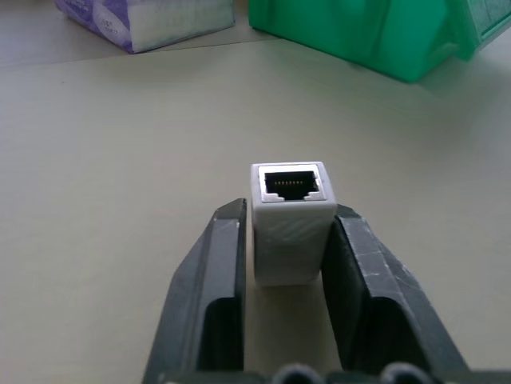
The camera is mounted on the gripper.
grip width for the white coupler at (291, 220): 2 cm
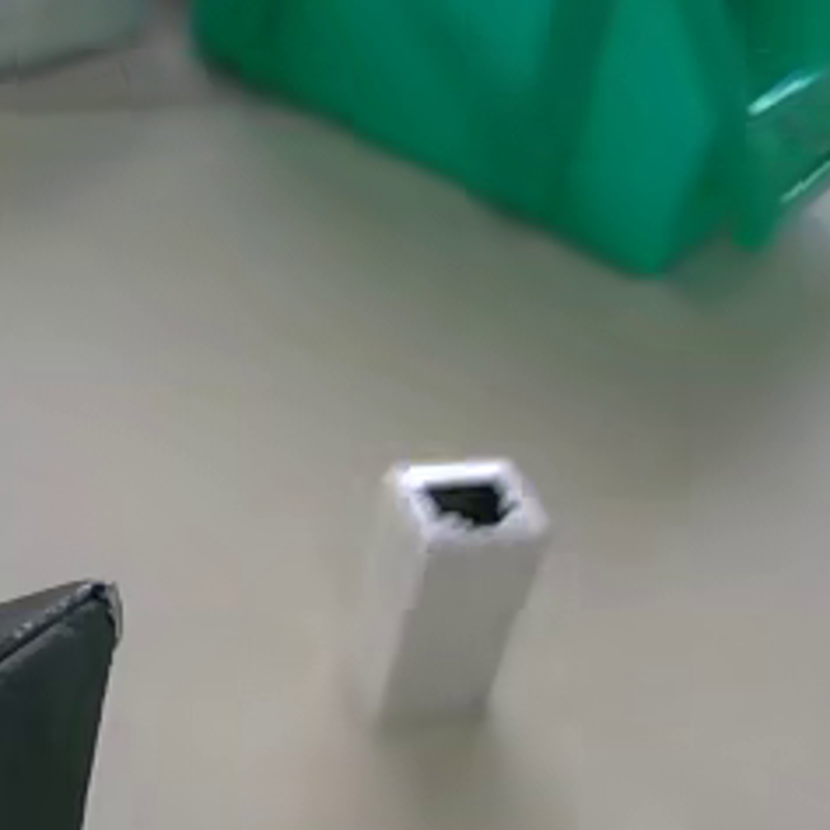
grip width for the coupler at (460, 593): 2 cm
